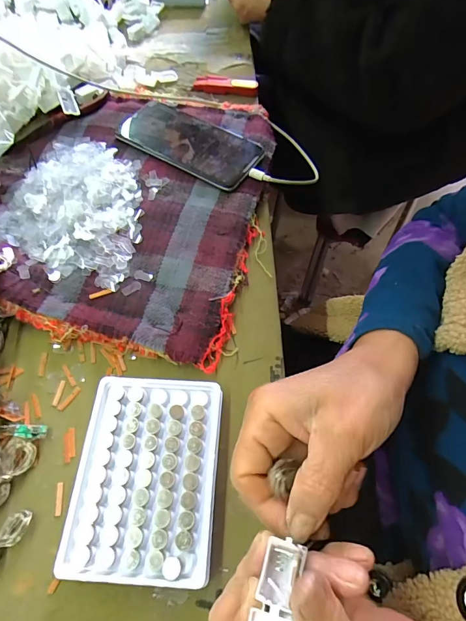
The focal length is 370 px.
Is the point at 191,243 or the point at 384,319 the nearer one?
the point at 384,319

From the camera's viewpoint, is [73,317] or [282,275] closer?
[73,317]

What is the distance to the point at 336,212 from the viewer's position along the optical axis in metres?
0.727

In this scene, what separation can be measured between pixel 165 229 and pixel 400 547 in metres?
0.349

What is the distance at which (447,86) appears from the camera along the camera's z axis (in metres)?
0.473

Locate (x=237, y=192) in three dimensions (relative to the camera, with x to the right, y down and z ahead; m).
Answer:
(0.005, -0.123, 0.385)

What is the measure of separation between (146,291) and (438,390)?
24.0 cm

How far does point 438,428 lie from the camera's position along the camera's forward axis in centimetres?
23.9

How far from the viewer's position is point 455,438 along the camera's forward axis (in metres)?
0.229

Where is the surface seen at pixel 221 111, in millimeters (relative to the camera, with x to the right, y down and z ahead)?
(-14, -244, 454)

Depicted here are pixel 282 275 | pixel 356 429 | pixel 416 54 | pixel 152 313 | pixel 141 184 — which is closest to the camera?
pixel 356 429

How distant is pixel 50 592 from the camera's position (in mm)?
235

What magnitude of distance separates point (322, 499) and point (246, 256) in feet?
0.758

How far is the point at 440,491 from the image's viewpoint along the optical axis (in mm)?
233

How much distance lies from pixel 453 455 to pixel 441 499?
0.030 metres

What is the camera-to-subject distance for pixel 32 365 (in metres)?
0.311

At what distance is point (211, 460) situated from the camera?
26.4 cm

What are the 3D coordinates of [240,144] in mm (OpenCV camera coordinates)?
(9, -185, 412)

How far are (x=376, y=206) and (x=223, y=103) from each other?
0.386 metres

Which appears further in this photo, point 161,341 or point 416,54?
point 416,54

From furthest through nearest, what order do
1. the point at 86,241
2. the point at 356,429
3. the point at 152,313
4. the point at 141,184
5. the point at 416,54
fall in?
1. the point at 416,54
2. the point at 141,184
3. the point at 86,241
4. the point at 152,313
5. the point at 356,429

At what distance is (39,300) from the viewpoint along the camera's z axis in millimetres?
322

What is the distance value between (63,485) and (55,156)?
33.4 cm
